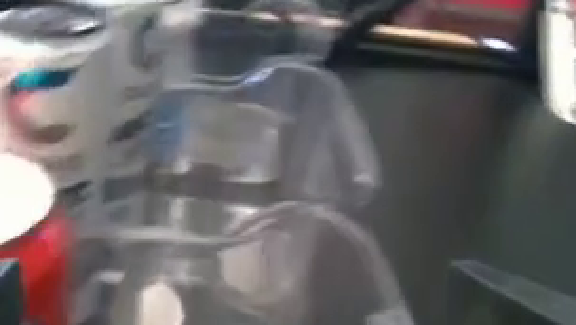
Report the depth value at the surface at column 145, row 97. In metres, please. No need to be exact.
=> 0.34 metres.
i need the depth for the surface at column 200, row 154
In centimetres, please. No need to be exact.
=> 47 centimetres.
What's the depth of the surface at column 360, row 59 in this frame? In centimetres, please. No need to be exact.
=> 76 centimetres.
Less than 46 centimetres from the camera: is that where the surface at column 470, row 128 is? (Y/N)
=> N.
